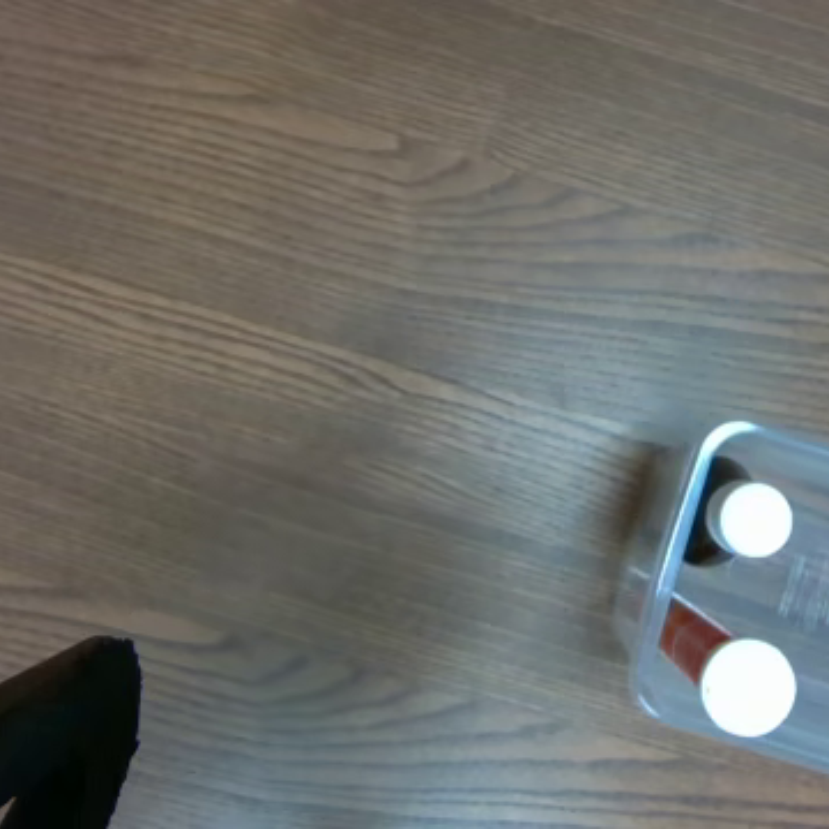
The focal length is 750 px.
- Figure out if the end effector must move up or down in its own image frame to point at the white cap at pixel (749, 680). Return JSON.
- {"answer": "down"}
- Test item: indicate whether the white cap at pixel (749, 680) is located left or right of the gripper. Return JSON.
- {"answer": "right"}
